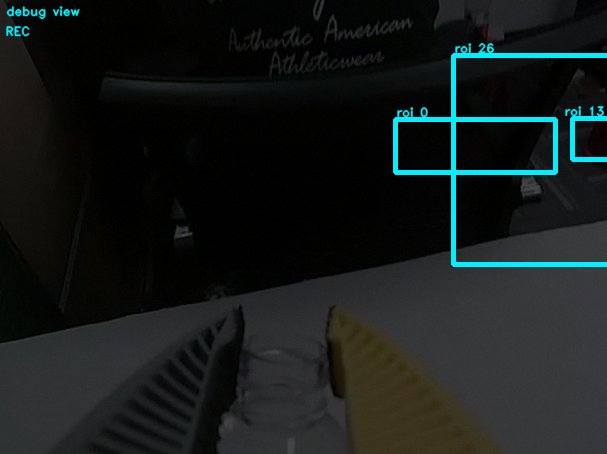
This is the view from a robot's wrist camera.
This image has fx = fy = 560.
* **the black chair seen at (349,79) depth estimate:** 0.45 m
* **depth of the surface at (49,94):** 1.31 m
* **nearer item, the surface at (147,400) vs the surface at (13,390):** The surface at (147,400)
